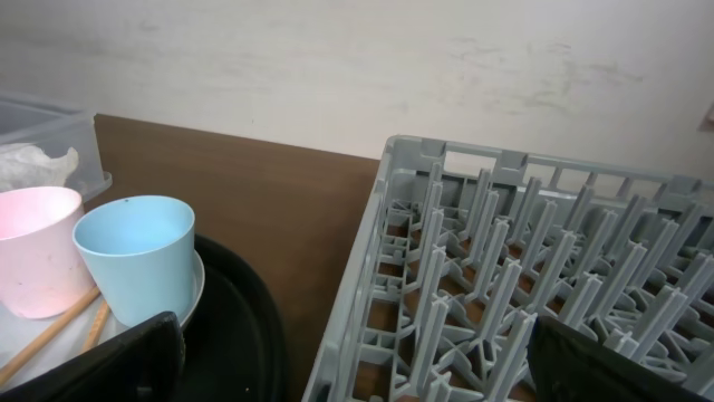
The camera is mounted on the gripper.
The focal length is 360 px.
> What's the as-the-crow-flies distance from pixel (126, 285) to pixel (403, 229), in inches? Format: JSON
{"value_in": 11.3}
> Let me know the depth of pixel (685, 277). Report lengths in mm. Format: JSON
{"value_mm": 305}
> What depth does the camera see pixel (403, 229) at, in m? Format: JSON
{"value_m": 0.439}
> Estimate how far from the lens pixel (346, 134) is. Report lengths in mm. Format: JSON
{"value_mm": 630}
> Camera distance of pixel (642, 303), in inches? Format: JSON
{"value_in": 13.6}
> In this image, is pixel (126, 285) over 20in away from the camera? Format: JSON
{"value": false}
